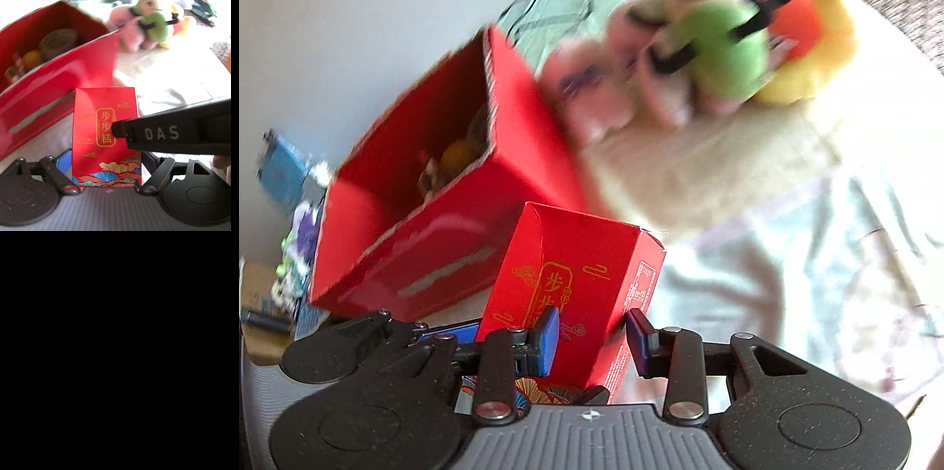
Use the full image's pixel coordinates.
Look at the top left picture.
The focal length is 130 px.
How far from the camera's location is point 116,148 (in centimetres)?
13.5

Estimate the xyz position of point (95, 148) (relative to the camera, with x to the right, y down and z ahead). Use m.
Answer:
(-0.021, 0.034, 0.134)

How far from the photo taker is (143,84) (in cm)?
26.3

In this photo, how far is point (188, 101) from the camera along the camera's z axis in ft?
0.843

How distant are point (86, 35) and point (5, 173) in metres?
0.236

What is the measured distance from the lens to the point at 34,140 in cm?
20.5

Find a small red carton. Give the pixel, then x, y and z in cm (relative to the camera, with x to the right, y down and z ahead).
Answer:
[104, 142], at (-1.1, 2.8, 13.7)

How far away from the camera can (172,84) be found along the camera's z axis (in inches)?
10.62

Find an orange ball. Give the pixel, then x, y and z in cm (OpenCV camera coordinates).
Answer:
(32,58), at (-16.6, -11.5, 20.9)

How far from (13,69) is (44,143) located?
17.3 cm

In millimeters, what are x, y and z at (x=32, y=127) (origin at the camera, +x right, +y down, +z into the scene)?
(-129, 18, 175)

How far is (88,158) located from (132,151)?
4.6cm

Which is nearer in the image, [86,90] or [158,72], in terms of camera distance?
[86,90]

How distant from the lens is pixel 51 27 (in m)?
0.224

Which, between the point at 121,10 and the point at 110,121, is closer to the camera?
the point at 110,121

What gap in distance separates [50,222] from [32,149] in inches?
8.20

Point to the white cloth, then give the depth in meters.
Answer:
(168, 76), 0.277 meters

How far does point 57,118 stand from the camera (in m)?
0.210

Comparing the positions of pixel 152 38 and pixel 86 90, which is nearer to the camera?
pixel 86 90

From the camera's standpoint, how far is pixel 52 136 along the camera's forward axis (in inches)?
8.34

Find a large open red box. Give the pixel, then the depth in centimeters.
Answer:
(23, 99), 12.2 centimeters

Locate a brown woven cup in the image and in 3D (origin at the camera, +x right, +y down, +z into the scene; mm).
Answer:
(58, 42), at (-134, -175, 261)
